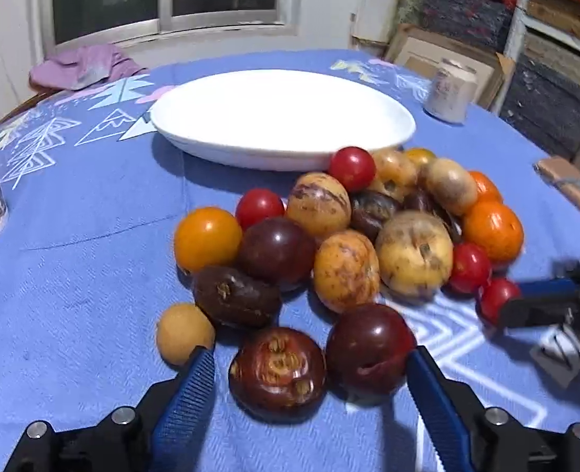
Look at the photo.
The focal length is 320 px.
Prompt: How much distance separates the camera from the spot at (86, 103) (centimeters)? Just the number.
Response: 39.6

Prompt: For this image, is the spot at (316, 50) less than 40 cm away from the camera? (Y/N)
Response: N

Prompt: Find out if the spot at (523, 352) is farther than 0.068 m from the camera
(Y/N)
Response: Y

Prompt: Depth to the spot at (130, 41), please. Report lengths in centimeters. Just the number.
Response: 107.8

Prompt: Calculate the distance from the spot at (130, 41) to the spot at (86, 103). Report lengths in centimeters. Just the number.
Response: 100.1

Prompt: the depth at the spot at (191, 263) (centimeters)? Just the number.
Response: 15.8

